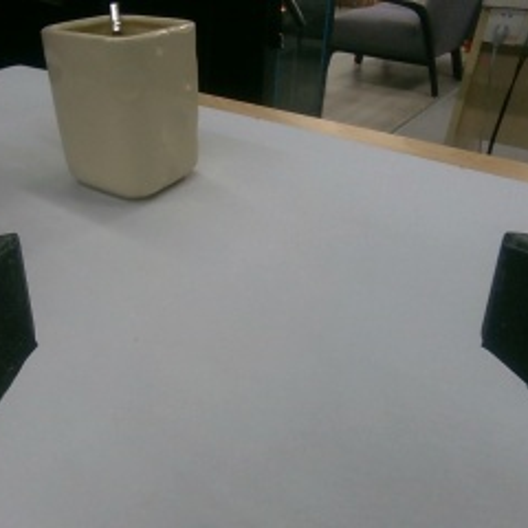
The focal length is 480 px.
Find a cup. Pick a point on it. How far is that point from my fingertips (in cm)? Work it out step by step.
Where the fingertips would meet: at (261, 291), depth ~ 11.2 cm
Cup: at (122, 75), depth ~ 28.7 cm
Ahead = object depth - fingertip depth = 28.7 - 11.2 = 17.5 cm
Right of the fingertips ~ -7.0 cm
Down from the fingertips ~ -11.9 cm
Distance = sqrt(ahead**2 + right**2 + down**2) = sqrt(17.5**2 + (-7.0)**2 + (-11.9)**2) = 22.3 cm
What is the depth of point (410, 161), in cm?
40.7
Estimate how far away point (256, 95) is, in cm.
170.1
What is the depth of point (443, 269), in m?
0.275
